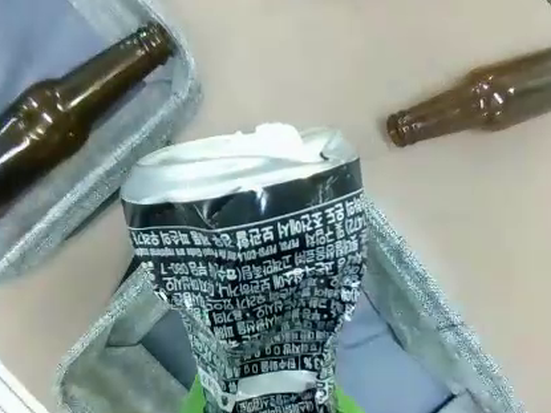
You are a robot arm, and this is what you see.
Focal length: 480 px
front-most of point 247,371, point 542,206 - Point 247,371
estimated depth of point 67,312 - 0.339m
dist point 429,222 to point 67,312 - 0.295m
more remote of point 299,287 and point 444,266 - Point 444,266
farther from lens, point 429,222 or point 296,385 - Point 429,222
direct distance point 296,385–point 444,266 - 0.301m
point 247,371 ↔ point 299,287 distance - 0.023m
